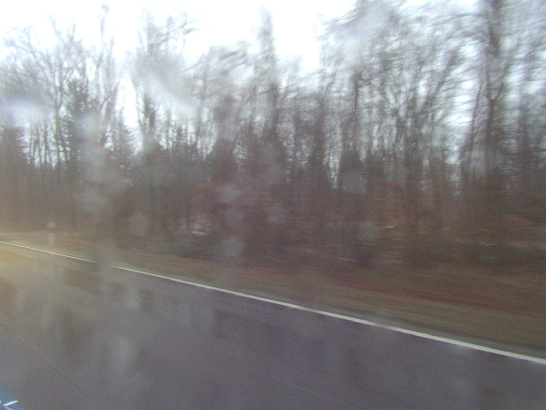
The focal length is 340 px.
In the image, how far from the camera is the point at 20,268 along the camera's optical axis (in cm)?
905

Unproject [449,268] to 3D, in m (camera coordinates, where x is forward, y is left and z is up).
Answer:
(15.11, -7.55, -2.63)

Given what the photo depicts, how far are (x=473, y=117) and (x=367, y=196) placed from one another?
21.2 ft

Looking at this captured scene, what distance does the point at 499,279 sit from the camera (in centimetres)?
1308

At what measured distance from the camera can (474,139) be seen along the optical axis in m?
14.5

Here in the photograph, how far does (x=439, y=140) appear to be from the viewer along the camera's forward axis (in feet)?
46.7

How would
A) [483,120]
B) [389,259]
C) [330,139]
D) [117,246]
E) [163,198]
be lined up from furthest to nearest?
[163,198] → [117,246] → [389,259] → [483,120] → [330,139]

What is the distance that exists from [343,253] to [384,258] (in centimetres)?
279

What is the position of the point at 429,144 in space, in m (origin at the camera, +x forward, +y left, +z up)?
(14.47, -6.43, 2.43)

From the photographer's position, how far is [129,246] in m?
18.2

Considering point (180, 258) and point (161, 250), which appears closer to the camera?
point (180, 258)

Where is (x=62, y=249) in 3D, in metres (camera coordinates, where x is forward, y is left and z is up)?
(14.58, 9.36, -1.94)

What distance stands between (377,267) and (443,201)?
3.75 m

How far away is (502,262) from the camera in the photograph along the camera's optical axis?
1375 centimetres

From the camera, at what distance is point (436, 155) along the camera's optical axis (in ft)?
46.9

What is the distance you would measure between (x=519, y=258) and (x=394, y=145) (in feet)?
28.1

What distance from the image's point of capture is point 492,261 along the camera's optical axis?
15359mm

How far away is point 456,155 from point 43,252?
17.3 meters

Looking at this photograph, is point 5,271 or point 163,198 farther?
point 163,198

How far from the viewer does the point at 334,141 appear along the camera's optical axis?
14.0 metres

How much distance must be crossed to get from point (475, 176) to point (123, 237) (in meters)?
19.8

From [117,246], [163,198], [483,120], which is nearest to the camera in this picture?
[483,120]

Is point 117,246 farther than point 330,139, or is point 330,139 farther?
point 117,246
